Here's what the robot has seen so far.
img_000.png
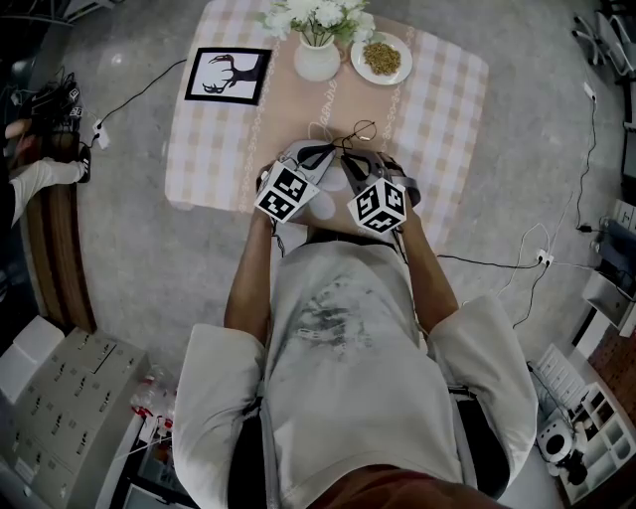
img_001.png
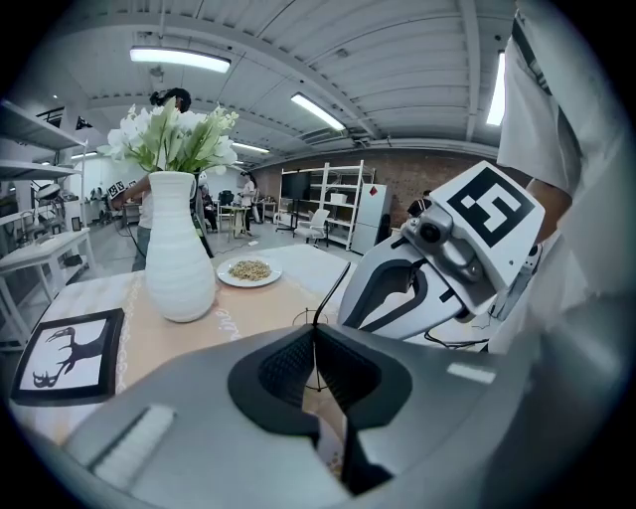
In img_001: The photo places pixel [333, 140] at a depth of 329 cm.
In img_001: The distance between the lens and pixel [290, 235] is 400 cm.
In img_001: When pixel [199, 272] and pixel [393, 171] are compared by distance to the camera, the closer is pixel [199, 272].
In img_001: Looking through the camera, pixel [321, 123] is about 280 cm away.
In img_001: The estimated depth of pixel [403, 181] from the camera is 287 cm.
